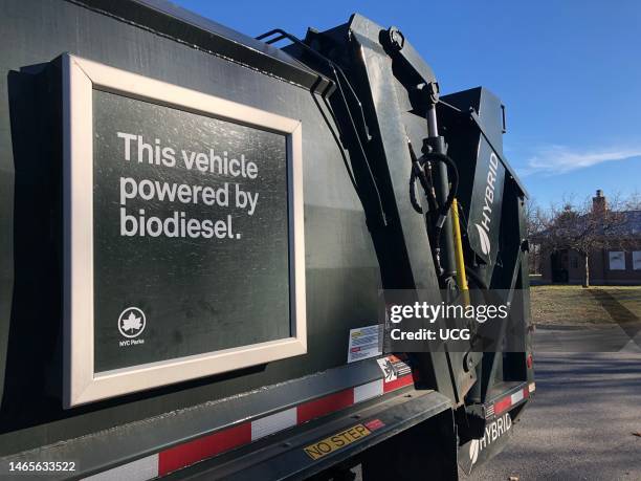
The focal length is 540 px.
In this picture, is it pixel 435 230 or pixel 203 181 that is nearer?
pixel 203 181

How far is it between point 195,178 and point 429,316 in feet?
4.99

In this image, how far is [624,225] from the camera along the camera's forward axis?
32.6 meters

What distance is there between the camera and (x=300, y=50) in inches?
107

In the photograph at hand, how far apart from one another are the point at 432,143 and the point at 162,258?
1935 millimetres

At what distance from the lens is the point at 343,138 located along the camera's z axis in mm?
2488

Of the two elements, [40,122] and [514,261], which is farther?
[514,261]

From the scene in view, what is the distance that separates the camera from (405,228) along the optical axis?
2643 mm

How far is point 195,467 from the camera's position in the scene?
1636 millimetres

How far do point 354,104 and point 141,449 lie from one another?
173 cm

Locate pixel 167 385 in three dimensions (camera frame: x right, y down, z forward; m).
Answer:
(-0.44, 0.41, 1.55)

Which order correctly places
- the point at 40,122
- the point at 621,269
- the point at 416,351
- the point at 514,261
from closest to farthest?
the point at 40,122 < the point at 416,351 < the point at 514,261 < the point at 621,269

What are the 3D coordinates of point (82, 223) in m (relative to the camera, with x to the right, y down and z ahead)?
(-0.60, -0.04, 1.36)

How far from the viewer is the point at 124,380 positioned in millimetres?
1433

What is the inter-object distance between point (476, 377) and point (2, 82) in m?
2.87

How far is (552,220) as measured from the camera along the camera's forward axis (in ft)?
105

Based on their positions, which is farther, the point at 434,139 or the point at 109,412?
the point at 434,139

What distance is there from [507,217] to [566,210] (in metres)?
31.1

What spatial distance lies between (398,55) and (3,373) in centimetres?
239

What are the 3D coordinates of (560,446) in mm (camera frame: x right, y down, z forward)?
(2158, 1853, 4891)

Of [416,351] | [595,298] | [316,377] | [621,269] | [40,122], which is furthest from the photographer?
[621,269]

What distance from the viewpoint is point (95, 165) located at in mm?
1435

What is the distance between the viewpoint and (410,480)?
2.77m
